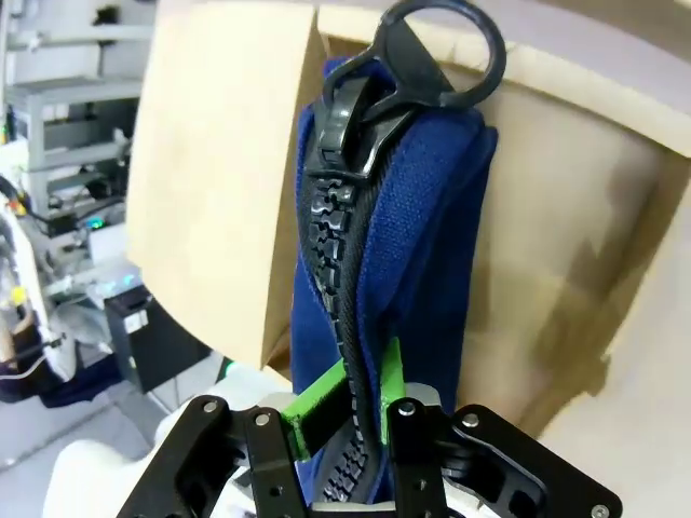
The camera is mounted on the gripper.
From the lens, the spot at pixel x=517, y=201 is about 22 cm away.
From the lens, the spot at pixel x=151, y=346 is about 174 cm away.
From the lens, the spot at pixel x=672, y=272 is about 18 cm away.
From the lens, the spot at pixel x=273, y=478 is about 8 cm away.
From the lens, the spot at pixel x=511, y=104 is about 20 cm away.
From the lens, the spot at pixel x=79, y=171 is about 182 cm away.
